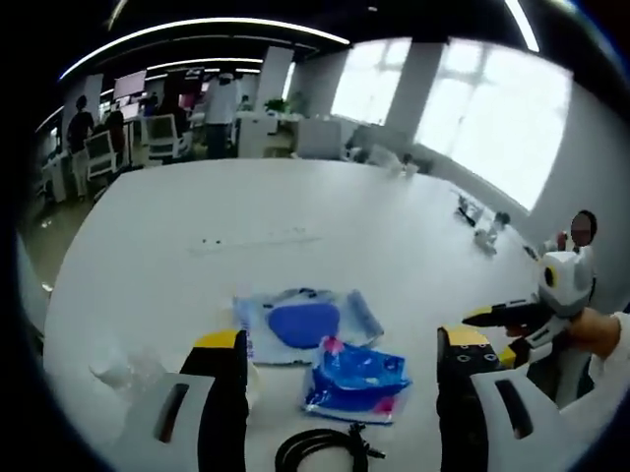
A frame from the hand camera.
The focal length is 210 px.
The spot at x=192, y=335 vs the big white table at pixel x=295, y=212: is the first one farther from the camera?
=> no
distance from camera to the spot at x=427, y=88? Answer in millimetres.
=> 2006 mm
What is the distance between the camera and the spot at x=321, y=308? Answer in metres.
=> 0.322 m
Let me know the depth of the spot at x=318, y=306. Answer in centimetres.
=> 32.4 cm
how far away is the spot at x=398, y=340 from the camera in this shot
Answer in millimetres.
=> 311 mm
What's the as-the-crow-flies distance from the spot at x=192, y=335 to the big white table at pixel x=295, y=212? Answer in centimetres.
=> 40.1 cm
